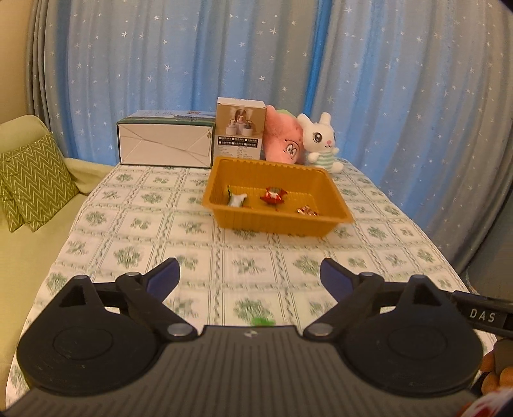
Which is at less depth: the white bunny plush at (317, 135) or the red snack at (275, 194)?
red snack
